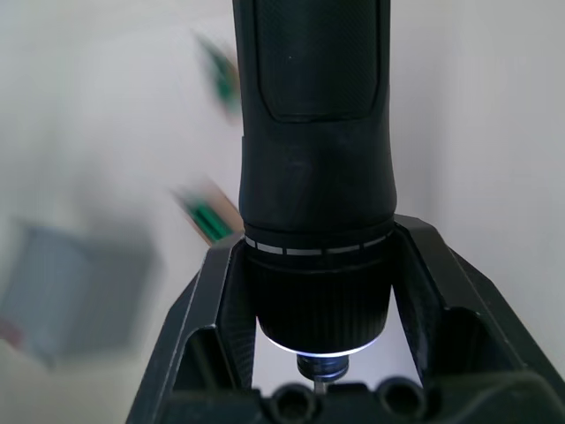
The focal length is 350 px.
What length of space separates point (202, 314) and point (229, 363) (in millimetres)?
11

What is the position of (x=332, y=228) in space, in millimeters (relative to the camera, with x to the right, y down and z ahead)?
(10, 4, 70)

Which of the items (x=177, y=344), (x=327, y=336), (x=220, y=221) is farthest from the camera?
(x=220, y=221)

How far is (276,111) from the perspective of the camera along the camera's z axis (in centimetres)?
6.7

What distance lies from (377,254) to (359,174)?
0.019m

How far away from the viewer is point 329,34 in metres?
0.063

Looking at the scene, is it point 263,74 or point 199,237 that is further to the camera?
point 199,237

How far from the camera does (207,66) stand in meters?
0.248

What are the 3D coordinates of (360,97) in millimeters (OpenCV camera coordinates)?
(15, -22, 67)

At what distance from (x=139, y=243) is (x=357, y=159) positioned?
200 mm

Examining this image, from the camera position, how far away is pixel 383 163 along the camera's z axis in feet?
0.237

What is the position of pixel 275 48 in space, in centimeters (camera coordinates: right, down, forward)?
(-0.1, -3.0, 6.4)

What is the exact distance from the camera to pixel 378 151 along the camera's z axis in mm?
71

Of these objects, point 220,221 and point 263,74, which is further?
point 220,221

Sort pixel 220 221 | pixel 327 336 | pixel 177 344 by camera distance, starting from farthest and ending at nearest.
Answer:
pixel 220 221, pixel 327 336, pixel 177 344

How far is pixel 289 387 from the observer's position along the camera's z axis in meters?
0.054

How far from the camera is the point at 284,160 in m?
0.069

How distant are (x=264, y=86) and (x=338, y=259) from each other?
38 millimetres

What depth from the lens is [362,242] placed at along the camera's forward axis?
0.237 feet

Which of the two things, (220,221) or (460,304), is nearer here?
(460,304)

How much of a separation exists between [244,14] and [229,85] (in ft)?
0.592

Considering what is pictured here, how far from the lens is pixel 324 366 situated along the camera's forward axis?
0.280 feet

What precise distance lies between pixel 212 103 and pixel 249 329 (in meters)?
0.192
